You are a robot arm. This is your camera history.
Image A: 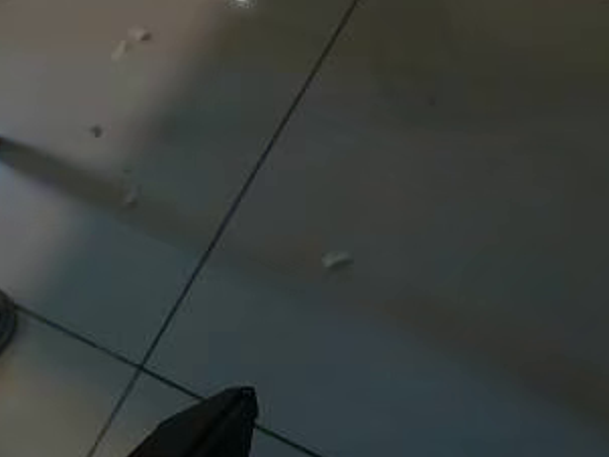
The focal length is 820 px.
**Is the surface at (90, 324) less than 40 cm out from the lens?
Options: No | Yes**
No

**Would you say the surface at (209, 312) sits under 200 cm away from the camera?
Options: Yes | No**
Yes

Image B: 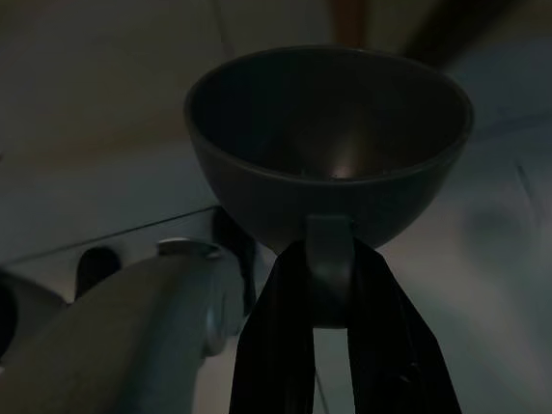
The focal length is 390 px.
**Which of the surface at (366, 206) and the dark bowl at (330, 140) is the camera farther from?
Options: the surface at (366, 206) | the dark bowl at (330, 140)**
the dark bowl at (330, 140)

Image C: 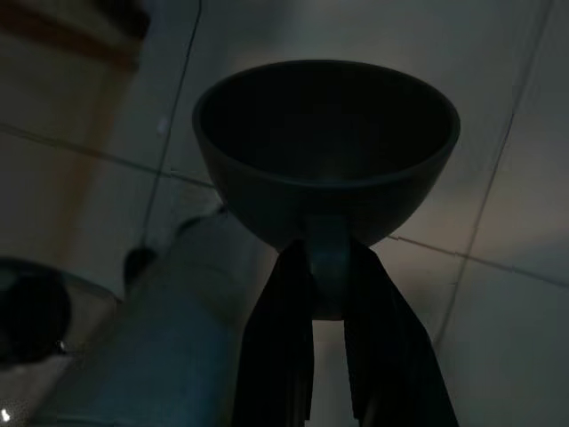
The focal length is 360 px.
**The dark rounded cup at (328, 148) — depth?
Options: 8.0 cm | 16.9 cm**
16.9 cm

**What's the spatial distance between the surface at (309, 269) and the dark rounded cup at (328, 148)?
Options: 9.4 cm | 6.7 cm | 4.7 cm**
9.4 cm

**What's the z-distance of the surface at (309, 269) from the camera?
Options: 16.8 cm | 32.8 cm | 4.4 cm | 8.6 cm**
8.6 cm

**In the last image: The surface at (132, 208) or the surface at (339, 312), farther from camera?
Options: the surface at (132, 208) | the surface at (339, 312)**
the surface at (132, 208)

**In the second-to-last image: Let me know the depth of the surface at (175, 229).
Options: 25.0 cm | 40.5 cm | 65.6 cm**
65.6 cm

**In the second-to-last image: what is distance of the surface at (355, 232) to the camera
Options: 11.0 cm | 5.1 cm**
11.0 cm

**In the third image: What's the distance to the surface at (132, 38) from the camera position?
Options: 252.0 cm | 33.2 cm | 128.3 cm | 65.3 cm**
65.3 cm

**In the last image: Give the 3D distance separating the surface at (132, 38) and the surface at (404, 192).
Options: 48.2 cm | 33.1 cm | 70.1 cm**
70.1 cm

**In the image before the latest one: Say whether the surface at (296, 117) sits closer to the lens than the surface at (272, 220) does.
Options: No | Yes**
No

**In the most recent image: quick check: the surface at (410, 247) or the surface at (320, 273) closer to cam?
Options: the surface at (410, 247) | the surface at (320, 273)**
the surface at (320, 273)

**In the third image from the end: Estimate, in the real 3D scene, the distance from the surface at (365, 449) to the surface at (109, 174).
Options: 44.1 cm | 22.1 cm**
44.1 cm

